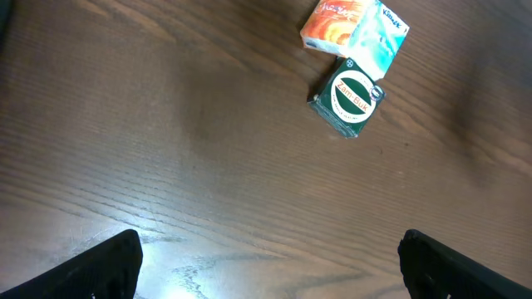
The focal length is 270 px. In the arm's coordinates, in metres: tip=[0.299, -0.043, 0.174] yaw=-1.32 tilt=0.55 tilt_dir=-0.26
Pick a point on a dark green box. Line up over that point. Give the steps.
Dark green box: pixel (346, 102)
Where the gripper would land: (213, 186)
Offset right in the picture: about 0.134 m
Offset up in the picture: about 0.088 m
Picture right, in the arm's axes = (cos(yaw), sin(yaw)) = (cos(-1.32), sin(-1.32)) = (0.248, -0.969)
Picture up, in the arm's axes = (-sin(yaw), cos(yaw)) = (0.969, 0.248)
Move = offset right * picture right + offset up * picture up = 0.134 * (0.248, -0.969) + 0.088 * (0.969, 0.248) = (0.119, -0.108) m
Target = tip + move = (0.299, -0.043) + (0.119, -0.108) = (0.418, -0.151) m
Length of the move = sqrt(0.119^2 + (-0.108)^2) = 0.161 m
Lined up before moving (within 0.02 m)? 0.161 >= 0.02, so no
